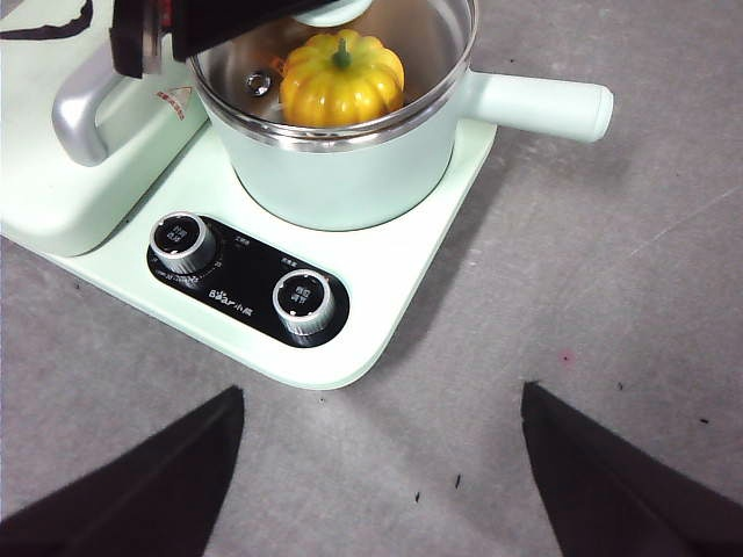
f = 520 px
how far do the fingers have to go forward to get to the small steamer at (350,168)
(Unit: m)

0.174 m

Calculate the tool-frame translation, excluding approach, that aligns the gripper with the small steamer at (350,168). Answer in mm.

17 mm left, then 25 mm up

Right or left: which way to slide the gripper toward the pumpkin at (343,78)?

left

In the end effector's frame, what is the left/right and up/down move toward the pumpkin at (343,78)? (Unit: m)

0.023 m left, then 0.069 m up

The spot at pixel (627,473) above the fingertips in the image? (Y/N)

N

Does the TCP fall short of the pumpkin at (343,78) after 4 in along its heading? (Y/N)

Y

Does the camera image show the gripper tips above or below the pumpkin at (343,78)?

below

